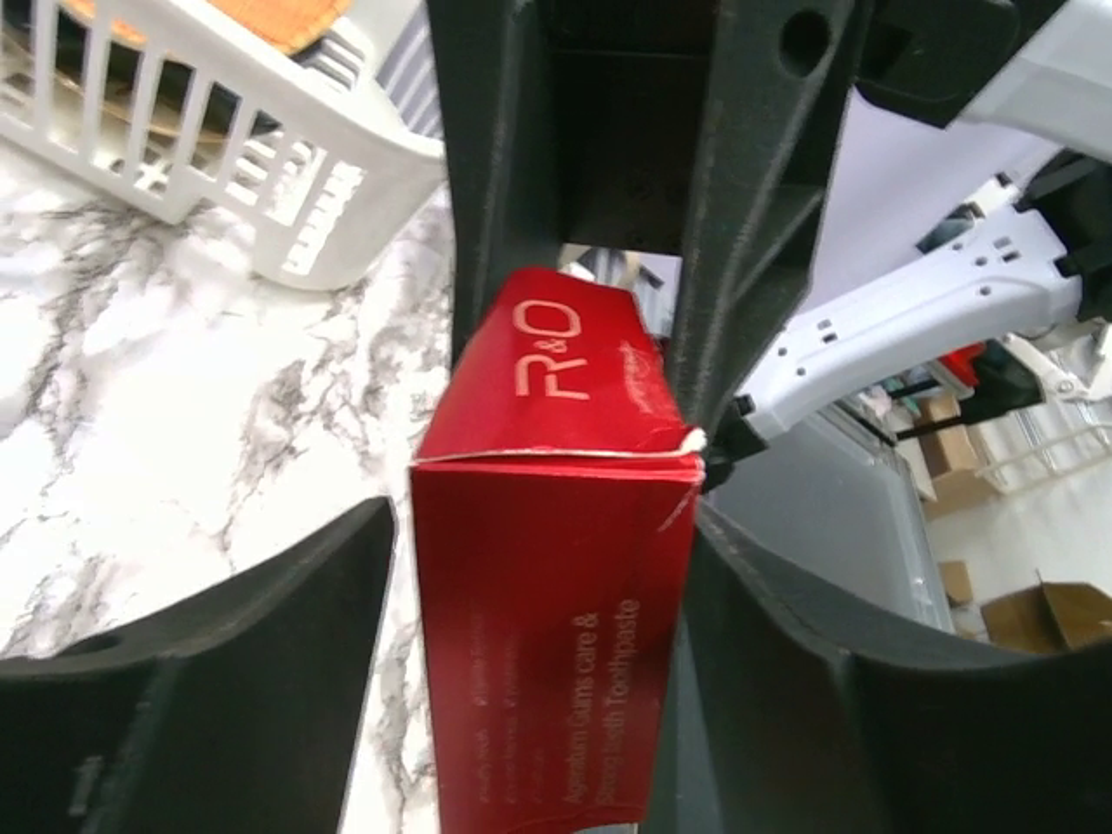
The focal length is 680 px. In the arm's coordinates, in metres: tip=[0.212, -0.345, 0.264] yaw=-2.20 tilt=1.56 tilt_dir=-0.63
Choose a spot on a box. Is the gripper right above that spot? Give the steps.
Box: at (558, 469)
Where the gripper would land: (531, 511)
Gap right in the image ≈ -0.027 m (as if seen from straight overhead; perspective puts the point's pixel right of the landing spot)
Gap up in the image ≈ -0.028 m (as if seen from straight overhead; perspective puts the point's pixel above the landing spot)
Image right, in the arm's axes = (cos(yaw), sin(yaw)) = (cos(-2.20), sin(-2.20)) = (-0.589, -0.808)
Image up, in the arm's axes = (-sin(yaw), cos(yaw)) = (0.808, -0.589)
Move = gap right × image right + gap up × image up = -0.027 × (-0.589, -0.808) + (-0.028) × (0.808, -0.589) = (-0.007, 0.038) m
Goal = tip + move = (0.212, -0.345) + (-0.007, 0.038) = (0.205, -0.307) m
Distance to move = √((-0.007)² + 0.038²) = 0.039 m
Lined up (within 0.02 m)? 0.039 ≥ 0.02, so no
